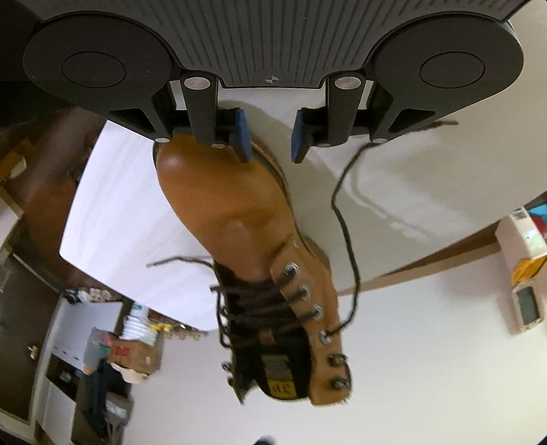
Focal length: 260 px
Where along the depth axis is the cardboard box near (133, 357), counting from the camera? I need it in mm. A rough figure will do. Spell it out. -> one thousand five hundred eighty-seven millimetres
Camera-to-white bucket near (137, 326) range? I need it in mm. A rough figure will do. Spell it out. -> one thousand eight hundred six millimetres
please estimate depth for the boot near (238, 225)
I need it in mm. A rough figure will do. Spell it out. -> one hundred eighty-six millimetres
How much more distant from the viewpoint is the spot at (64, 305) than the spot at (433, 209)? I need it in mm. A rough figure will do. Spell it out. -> two thousand two hundred fifty-five millimetres
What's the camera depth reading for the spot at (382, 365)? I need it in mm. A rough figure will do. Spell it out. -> one thousand one hundred seventy millimetres
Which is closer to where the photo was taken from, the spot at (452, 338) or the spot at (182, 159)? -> the spot at (182, 159)
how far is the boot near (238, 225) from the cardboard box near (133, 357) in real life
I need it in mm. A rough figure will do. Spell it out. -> two thousand seventy-nine millimetres
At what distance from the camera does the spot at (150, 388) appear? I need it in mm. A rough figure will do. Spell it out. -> one thousand six hundred forty-eight millimetres
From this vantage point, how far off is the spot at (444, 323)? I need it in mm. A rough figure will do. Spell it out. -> one thousand one hundred thirty-four millimetres
